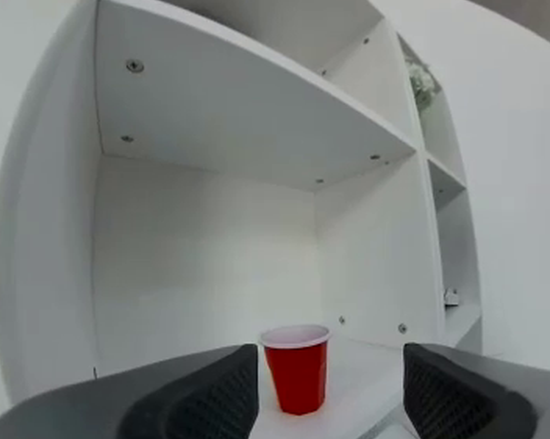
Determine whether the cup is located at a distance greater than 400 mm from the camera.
no
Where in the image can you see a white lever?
not in frame
